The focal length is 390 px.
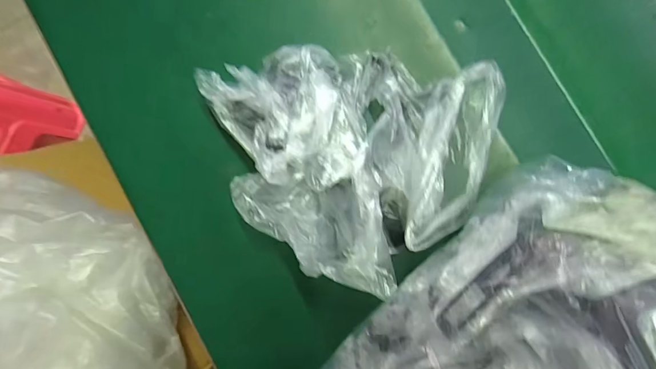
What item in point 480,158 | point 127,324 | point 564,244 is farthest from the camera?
point 127,324

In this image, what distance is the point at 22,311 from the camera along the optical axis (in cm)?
40.6

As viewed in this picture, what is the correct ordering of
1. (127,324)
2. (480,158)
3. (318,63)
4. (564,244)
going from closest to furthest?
1. (564,244)
2. (480,158)
3. (318,63)
4. (127,324)

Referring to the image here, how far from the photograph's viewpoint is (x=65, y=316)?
1.475ft

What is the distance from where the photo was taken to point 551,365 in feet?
0.449

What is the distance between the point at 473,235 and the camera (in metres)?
0.192

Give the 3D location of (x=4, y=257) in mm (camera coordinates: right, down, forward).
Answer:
(-383, 87, 455)

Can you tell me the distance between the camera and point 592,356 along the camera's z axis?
5.04 inches

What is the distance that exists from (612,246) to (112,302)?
0.544 metres

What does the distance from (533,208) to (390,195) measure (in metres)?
0.088

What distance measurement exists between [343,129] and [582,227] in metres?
0.142

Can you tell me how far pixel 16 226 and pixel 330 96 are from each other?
1.439ft

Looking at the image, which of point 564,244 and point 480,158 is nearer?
point 564,244

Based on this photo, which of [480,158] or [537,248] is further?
[480,158]

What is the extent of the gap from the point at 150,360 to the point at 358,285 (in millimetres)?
416

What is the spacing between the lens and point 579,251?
0.148 metres

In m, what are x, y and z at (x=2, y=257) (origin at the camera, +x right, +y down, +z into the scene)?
(-0.383, 0.086, 0.453)

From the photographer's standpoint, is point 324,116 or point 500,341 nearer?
point 500,341

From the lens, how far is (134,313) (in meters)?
0.516

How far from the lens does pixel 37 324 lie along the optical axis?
0.432m

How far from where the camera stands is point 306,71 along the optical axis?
0.785 ft

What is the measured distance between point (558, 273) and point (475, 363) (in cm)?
5.0

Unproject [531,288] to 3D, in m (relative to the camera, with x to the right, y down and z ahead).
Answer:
(0.080, 0.041, 0.153)
